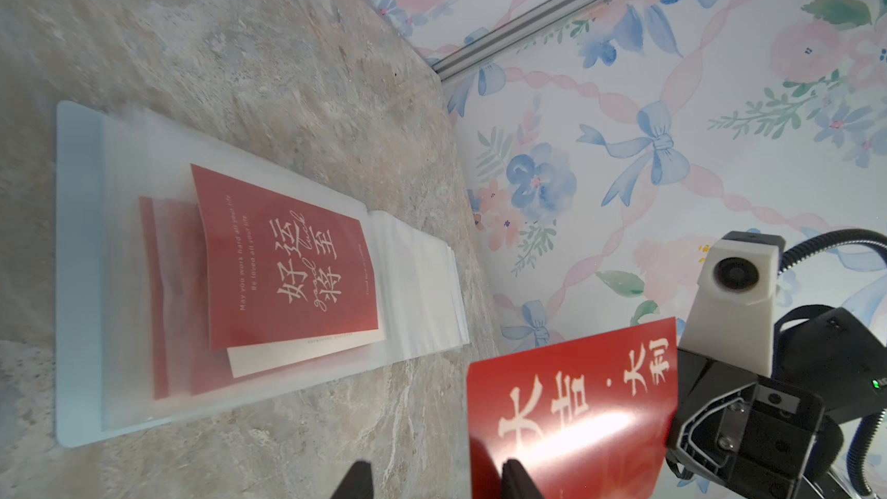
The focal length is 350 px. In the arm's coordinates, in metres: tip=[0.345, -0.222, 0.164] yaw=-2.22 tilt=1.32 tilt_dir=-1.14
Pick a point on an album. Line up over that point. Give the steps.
Album: pixel (76, 281)
Going straight down, the gripper lands at: (145, 484)
Error right in the image ~ -0.056 m
Error up in the image ~ 0.070 m
Image right, in the arm's axes = (cos(yaw), sin(yaw)) = (cos(-2.22), sin(-2.22)) = (-0.605, -0.797)
Image up, in the arm's axes = (-sin(yaw), cos(yaw)) = (0.797, -0.605)
Move = error right * image right + error up * image up = -0.056 * (-0.605, -0.797) + 0.070 * (0.797, -0.605) = (0.090, 0.002) m
Target = tip + move = (0.345, -0.222) + (0.090, 0.002) = (0.435, -0.220) m
Distance to move = sqrt(0.090**2 + 0.002**2) = 0.090 m
Lined up to begin with (within 0.02 m)? 0.090 >= 0.02, so no
